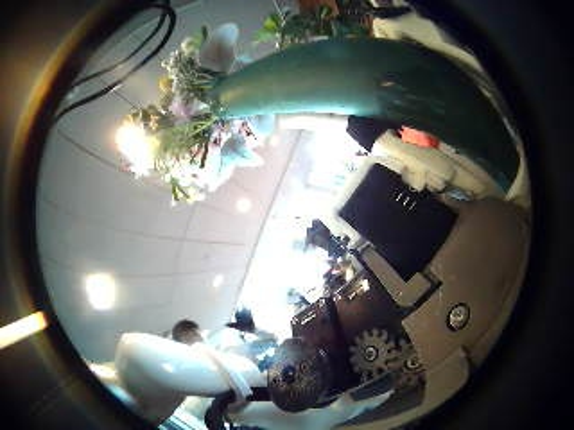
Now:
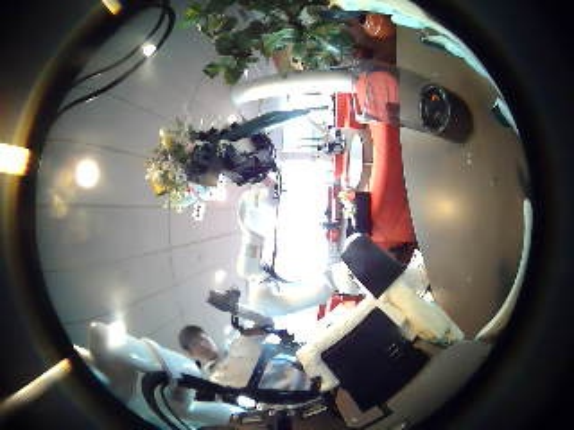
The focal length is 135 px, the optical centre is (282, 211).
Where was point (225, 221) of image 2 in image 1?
[239, 230]
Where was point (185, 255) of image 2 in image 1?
[195, 250]
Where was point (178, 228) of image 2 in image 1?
[198, 224]
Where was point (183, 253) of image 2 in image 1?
[194, 248]
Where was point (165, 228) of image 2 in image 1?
[187, 220]
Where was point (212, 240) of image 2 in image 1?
[223, 245]
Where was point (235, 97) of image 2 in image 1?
[281, 120]
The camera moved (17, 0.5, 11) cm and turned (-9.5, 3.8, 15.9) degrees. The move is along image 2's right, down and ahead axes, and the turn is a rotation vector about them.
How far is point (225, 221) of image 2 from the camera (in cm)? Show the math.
Same point in image 1: (239, 230)
Lens distortion: small
With the camera's turn undone = (239, 230) rotated by (9.5, -3.8, -15.9) degrees = (234, 220)
Parallax in x = 234 - 225 = 9 px, too small to triangulate
Depth ≈ 244.0 cm
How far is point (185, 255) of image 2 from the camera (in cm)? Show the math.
Same point in image 1: (195, 250)
Lens distortion: too large to triangulate
Depth ≈ 160.6 cm
